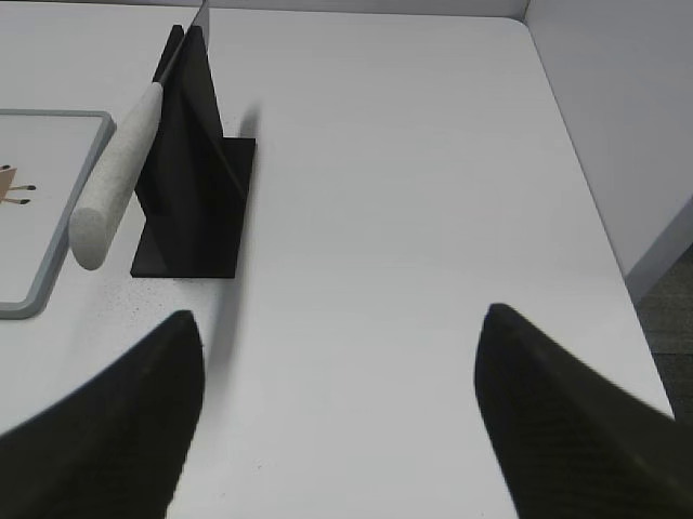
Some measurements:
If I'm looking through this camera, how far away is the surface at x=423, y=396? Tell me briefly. About 0.354 meters.
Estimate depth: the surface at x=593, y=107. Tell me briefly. It's 0.479 meters away.
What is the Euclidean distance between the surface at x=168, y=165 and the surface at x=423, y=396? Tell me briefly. They're about 0.224 meters apart.
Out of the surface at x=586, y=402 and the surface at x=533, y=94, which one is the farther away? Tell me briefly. The surface at x=533, y=94, it's more distant.
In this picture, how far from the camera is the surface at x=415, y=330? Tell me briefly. Roughly 0.384 meters.
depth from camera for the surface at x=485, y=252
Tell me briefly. Roughly 0.428 meters from the viewpoint.
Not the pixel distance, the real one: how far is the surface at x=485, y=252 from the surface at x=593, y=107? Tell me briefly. That's roughly 0.176 meters.
